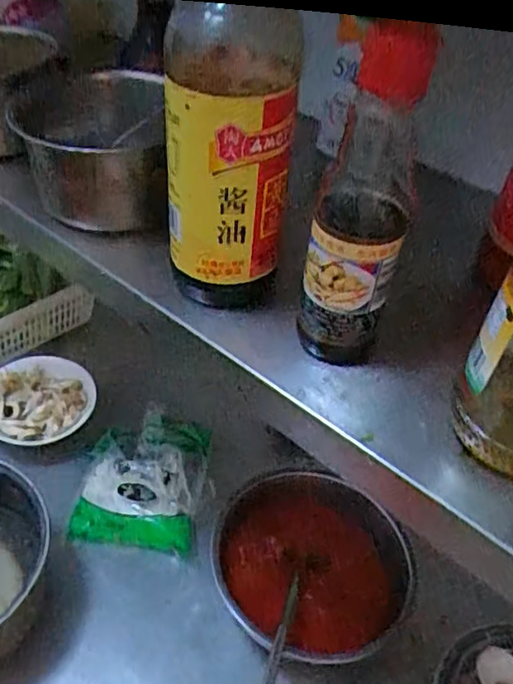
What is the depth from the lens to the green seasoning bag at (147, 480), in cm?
71.9
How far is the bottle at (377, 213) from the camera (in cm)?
31.0
